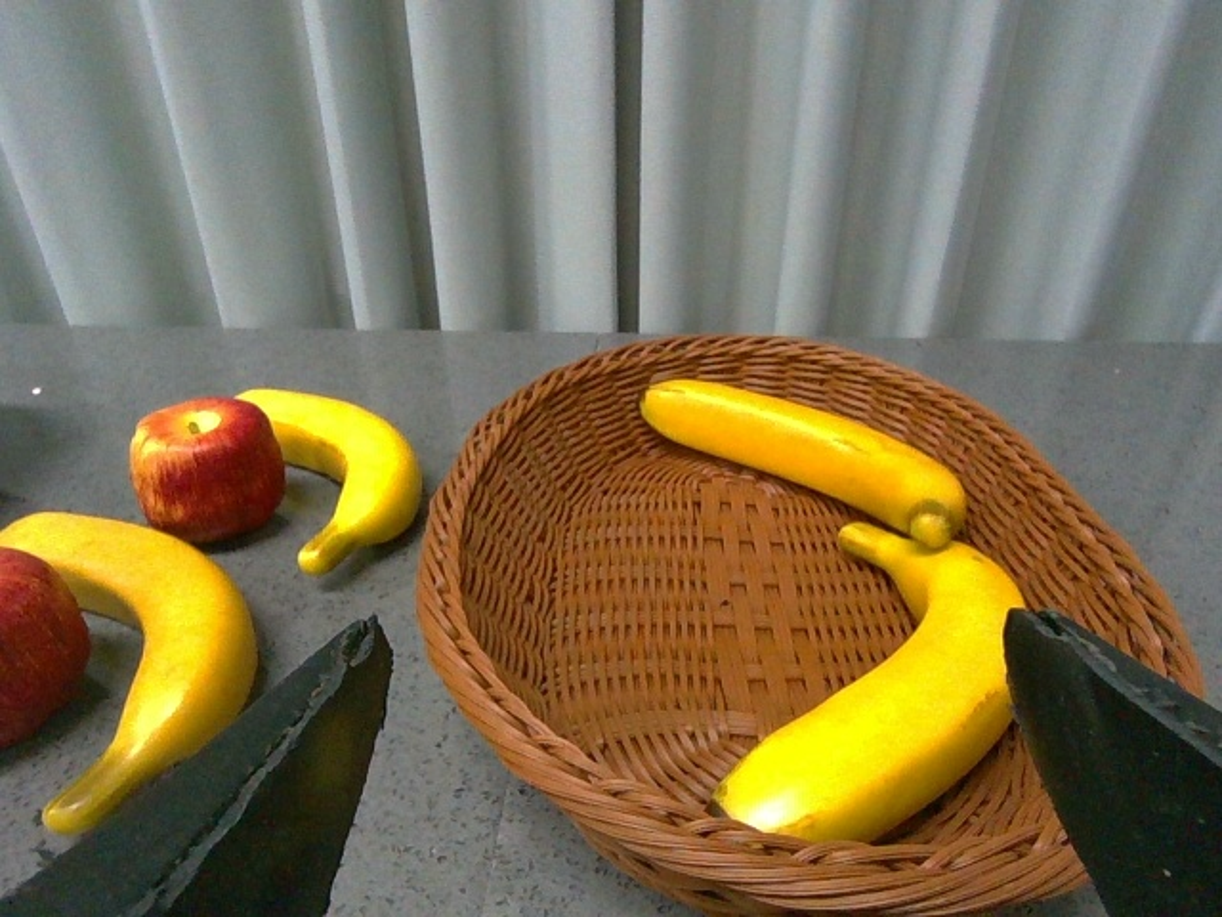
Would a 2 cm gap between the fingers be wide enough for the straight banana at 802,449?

No

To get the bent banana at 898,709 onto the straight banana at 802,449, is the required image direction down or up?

Up

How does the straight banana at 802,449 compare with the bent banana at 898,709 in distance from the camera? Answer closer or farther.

Farther

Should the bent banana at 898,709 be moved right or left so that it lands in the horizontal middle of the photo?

Left

